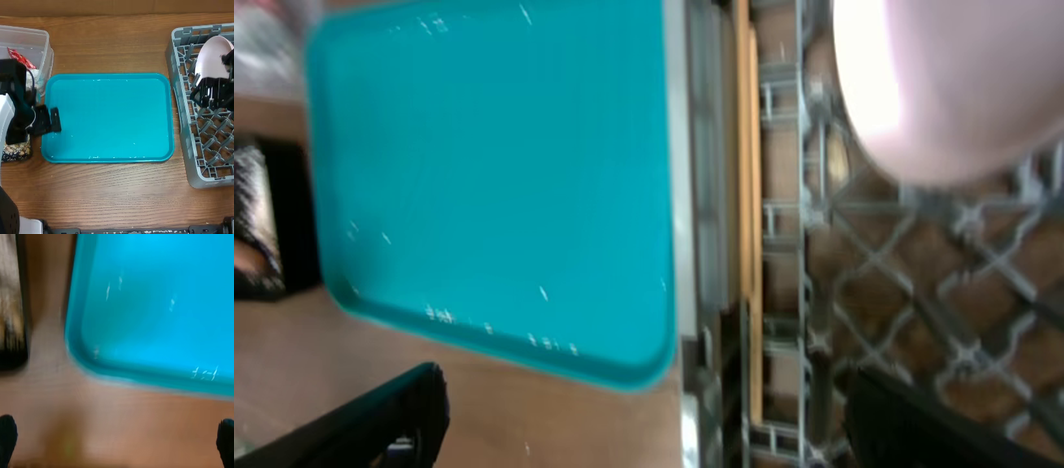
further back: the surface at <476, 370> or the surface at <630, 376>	The surface at <476, 370>.
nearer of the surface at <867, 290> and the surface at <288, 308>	The surface at <867, 290>.
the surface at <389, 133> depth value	16 in.
